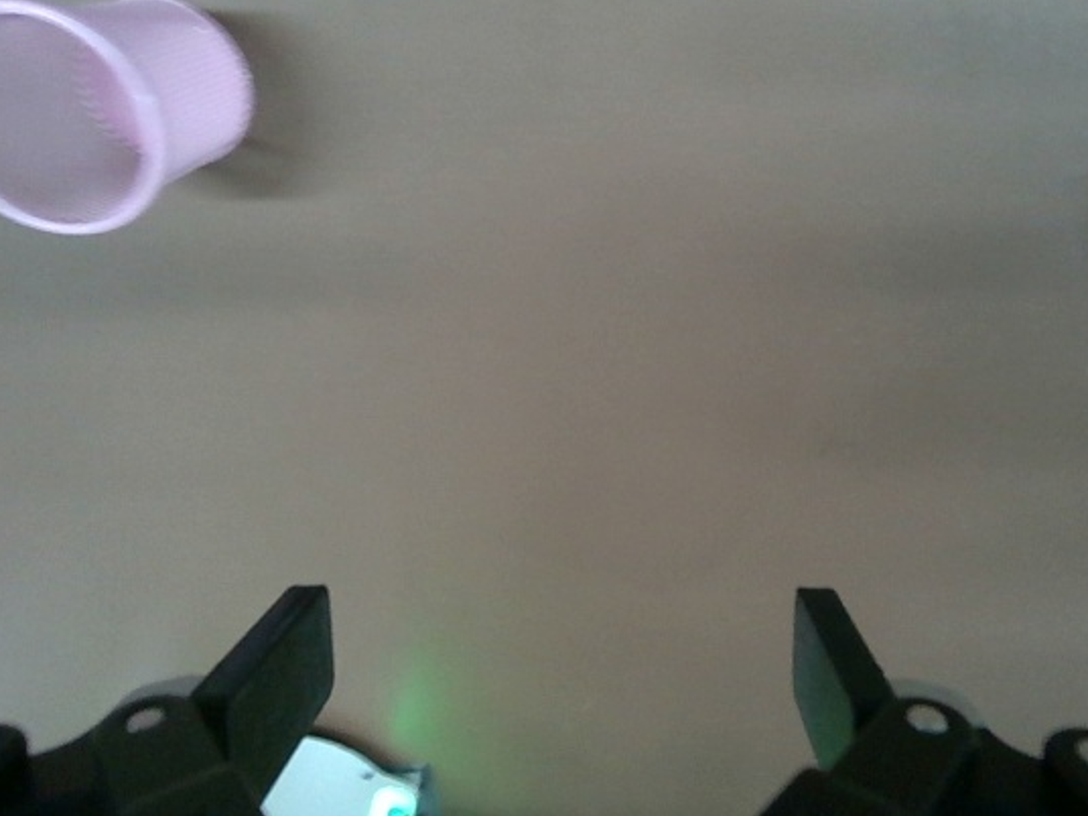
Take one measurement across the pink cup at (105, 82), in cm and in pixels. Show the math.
True size ≈ 9.3 cm
Edges: (105, 1), (105, 230)
Size in the image = 230 - 1 = 229 px
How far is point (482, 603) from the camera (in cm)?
54.4
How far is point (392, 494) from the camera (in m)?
0.500
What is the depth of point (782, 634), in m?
0.562
